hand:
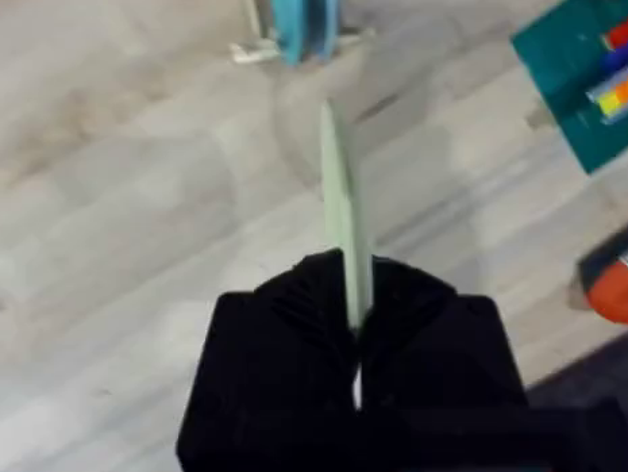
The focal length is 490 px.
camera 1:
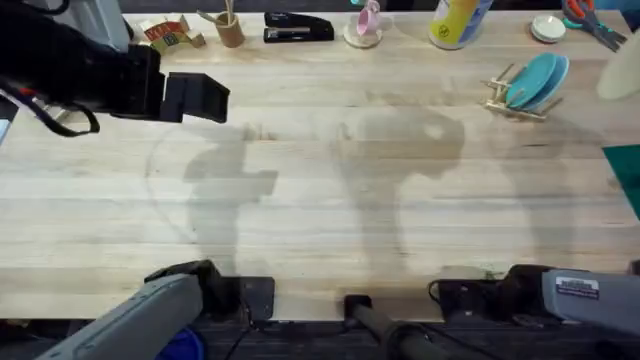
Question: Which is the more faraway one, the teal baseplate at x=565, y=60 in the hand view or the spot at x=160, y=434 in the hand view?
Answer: spot at x=160, y=434 in the hand view

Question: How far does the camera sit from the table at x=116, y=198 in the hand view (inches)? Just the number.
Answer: 18.6

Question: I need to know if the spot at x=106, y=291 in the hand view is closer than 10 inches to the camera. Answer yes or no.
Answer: No

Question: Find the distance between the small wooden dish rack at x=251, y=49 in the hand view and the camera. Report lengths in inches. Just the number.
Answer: 17.1

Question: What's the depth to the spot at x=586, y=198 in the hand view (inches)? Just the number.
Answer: 18.9

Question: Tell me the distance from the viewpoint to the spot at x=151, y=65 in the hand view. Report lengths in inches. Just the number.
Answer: 17.7

